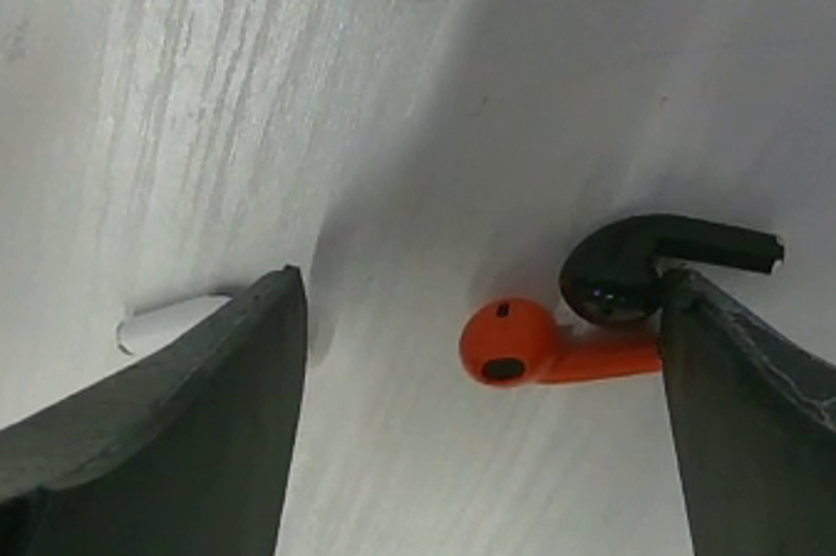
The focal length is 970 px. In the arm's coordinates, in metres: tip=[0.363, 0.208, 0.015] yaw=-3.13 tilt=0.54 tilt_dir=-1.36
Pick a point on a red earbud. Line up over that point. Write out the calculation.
Red earbud: at (512, 343)
Where the gripper would land: (485, 276)
Error right in the picture: about 0.006 m
Error up in the picture: about -0.007 m
Picture right, in the arm's axes = (cos(yaw), sin(yaw)) = (cos(-3.13), sin(-3.13)) = (-1.000, -0.012)
Picture up, in the arm's axes = (-sin(yaw), cos(yaw)) = (0.012, -1.000)
Move = error right * picture right + error up * picture up = 0.006 * (-1.000, -0.012) + (-0.007) * (0.012, -1.000) = (-0.006, 0.007) m
New position = tip + move = (0.363, 0.208) + (-0.006, 0.007) = (0.357, 0.215) m
Distance to move = sqrt((-0.006)^2 + 0.007^2) = 0.009 m
Lined up already (within 0.02 m)? 0.009 < 0.02, so yes
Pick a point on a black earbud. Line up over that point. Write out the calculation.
Black earbud: at (611, 286)
Where the gripper would land: (485, 276)
Error right in the picture: about 0.020 m
Error up in the picture: about 0.004 m
Picture right, in the arm's axes = (cos(yaw), sin(yaw)) = (cos(-3.13), sin(-3.13)) = (-1.000, -0.012)
Picture up, in the arm's axes = (-sin(yaw), cos(yaw)) = (0.012, -1.000)
Move = error right * picture right + error up * picture up = 0.020 * (-1.000, -0.012) + 0.004 * (0.012, -1.000) = (-0.020, -0.004) m
New position = tip + move = (0.363, 0.208) + (-0.020, -0.004) = (0.343, 0.204) m
Distance to move = sqrt((-0.020)^2 + (-0.004)^2) = 0.02040 m
Lined up already (within 0.02 m)? 0.02040 >= 0.02, so no
